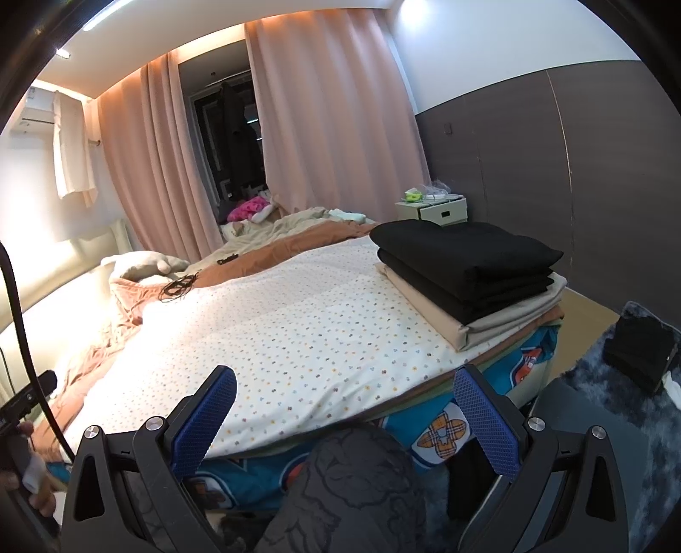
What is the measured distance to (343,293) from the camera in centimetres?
68.3

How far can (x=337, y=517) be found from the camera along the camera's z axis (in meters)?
0.224

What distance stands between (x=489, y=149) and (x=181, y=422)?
1.762m

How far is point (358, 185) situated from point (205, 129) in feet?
6.386

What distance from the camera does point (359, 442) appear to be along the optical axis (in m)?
0.350

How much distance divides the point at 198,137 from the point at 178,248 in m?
1.449

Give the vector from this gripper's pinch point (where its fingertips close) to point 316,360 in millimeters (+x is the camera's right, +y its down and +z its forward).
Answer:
(-54, 85, 328)

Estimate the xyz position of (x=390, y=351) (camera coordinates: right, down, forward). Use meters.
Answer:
(0.076, 0.099, 0.430)

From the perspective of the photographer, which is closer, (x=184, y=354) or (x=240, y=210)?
(x=184, y=354)

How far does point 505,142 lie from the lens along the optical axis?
3.570ft

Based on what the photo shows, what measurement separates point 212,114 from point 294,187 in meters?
1.663

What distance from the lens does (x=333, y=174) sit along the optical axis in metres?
1.798

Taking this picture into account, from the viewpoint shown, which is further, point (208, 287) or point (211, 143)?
point (211, 143)

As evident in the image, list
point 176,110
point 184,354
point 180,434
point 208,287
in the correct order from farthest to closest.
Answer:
point 176,110, point 208,287, point 184,354, point 180,434

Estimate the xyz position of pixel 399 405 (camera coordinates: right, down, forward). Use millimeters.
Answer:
(97, 203, 433)

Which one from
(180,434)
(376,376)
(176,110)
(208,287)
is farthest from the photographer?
(176,110)

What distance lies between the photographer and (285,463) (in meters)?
0.431

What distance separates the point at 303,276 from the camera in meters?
0.894

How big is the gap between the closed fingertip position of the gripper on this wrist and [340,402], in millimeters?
281

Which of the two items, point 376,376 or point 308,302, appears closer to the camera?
point 376,376

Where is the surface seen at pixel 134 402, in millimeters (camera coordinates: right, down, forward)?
(-509, 266, 437)

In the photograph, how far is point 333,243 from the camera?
1175mm

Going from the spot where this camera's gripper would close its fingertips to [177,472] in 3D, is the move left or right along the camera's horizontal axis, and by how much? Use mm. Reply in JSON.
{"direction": "left", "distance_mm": 52}

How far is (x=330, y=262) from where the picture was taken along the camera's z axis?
945mm

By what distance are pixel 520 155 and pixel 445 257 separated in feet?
3.981

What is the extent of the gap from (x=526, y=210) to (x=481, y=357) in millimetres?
1207

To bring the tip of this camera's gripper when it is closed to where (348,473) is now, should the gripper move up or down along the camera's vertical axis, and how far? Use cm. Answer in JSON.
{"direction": "down", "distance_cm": 20.6}
